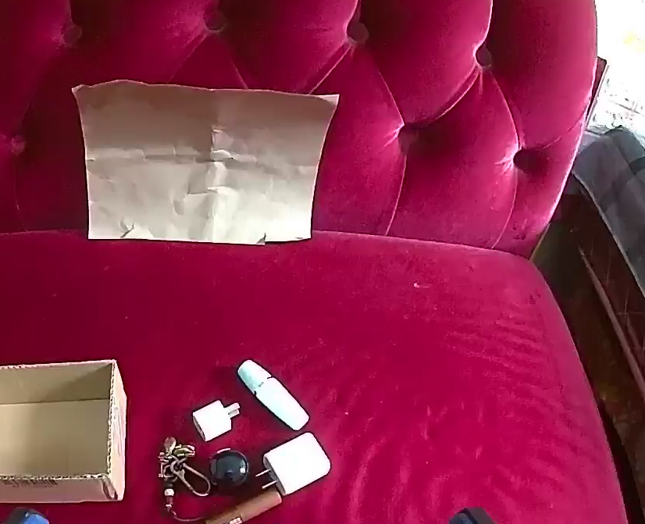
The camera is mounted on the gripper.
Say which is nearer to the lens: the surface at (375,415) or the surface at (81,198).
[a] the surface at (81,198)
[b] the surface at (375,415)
[b]
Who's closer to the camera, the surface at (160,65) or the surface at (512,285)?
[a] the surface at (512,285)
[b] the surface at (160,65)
[b]
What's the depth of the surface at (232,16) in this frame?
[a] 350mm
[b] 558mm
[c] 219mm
[b]
